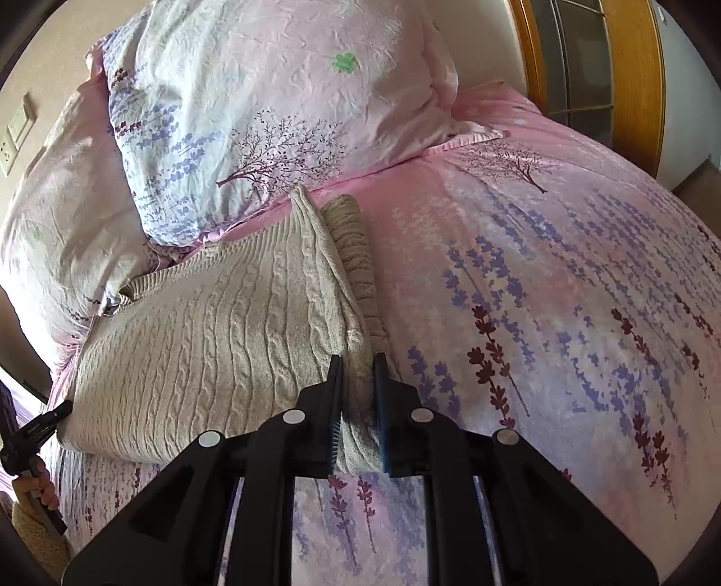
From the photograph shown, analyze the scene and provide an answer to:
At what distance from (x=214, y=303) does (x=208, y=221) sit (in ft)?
0.494

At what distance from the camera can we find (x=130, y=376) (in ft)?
0.536

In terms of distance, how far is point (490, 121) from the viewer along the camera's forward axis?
29.3cm

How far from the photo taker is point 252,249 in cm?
22.8

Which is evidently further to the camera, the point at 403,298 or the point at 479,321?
the point at 403,298

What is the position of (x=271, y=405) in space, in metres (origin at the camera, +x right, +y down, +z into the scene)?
(-0.045, 0.057, 0.127)

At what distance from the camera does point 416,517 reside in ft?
0.292

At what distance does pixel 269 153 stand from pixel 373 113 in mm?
106

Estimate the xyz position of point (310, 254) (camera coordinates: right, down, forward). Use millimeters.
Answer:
(-33, -25, 179)

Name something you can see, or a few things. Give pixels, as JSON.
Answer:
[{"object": "wall socket plate", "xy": [14, 135]}]

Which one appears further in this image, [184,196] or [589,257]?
[184,196]

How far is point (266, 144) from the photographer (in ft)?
0.754

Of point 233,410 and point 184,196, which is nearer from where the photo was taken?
point 233,410

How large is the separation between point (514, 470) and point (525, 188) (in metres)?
0.222

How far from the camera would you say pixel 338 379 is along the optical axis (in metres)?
0.101

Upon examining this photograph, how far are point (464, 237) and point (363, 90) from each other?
0.165 m

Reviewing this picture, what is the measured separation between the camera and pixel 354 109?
21.6cm

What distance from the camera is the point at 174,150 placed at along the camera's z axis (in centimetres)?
21.9
